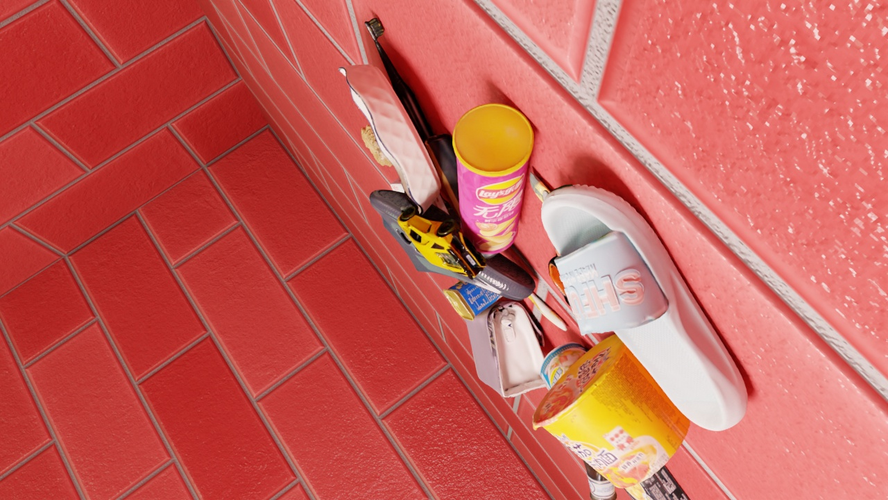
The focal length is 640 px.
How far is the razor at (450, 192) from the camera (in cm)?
79.2
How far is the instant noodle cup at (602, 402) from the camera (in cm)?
67.8
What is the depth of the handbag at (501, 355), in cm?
105.7
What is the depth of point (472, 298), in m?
0.980
